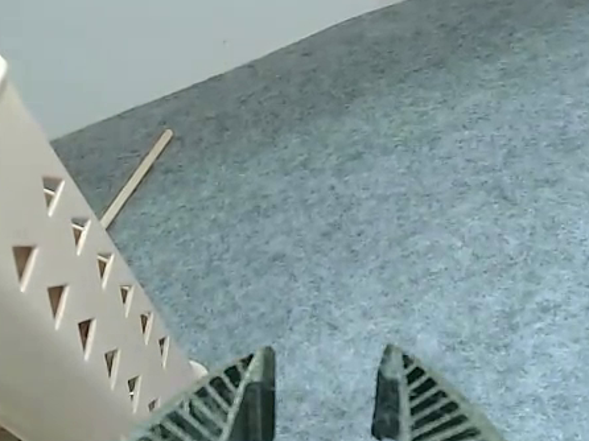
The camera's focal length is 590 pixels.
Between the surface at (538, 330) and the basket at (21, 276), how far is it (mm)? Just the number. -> 195
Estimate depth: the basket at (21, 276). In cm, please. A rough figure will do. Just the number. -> 15
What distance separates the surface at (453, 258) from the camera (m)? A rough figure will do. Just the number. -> 0.28
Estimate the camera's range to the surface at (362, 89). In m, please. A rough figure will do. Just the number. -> 0.41
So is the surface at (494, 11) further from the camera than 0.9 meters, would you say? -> no
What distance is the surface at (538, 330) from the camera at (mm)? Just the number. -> 243
